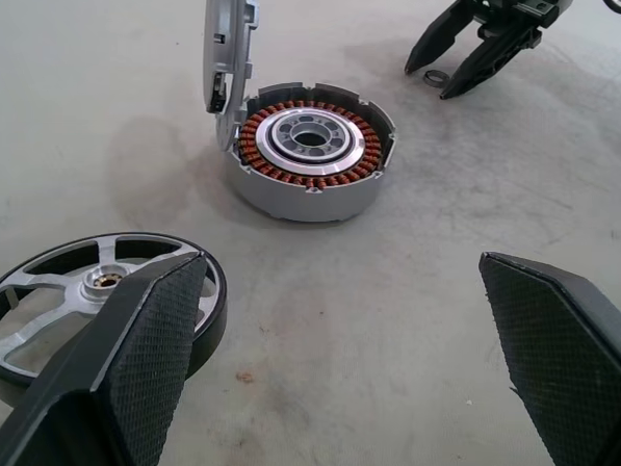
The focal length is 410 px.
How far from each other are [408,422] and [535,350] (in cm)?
8.7

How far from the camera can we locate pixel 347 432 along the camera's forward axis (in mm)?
148

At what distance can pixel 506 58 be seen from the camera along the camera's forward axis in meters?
0.297

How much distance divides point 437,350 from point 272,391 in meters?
0.071

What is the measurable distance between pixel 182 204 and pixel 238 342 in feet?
0.272

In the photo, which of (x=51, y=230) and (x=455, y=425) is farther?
(x=51, y=230)

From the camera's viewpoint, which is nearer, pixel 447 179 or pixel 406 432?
pixel 406 432

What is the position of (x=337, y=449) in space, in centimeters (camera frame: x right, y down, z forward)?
(0.9, 7.7, 14.4)

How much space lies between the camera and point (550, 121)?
29.7 cm

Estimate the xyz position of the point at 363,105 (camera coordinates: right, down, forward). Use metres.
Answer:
(0.031, -0.074, 0.238)

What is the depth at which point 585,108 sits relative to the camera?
31.5 centimetres

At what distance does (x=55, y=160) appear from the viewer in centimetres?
22.1

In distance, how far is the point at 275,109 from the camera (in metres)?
0.234

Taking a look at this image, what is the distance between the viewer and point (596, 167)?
0.874ft

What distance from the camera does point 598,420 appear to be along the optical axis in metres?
0.063

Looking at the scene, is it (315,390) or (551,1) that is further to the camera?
(551,1)

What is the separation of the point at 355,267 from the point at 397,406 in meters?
0.065

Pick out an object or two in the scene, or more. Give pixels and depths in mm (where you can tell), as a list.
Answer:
- motor housing (311, 150): 213 mm
- spoked rotor (97, 305)
